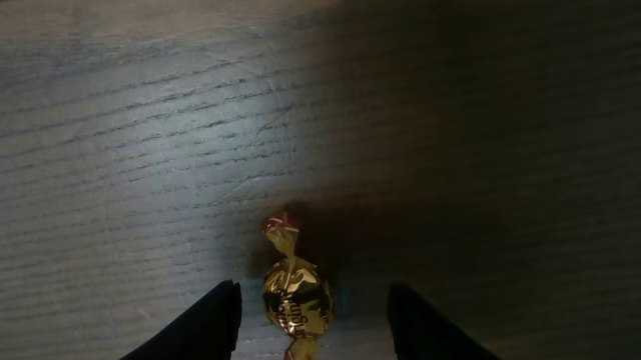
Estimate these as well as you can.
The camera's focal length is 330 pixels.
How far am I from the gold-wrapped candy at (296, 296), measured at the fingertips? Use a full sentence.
The gold-wrapped candy at (296, 296) lies roughly 9 millimeters from the fingertips.

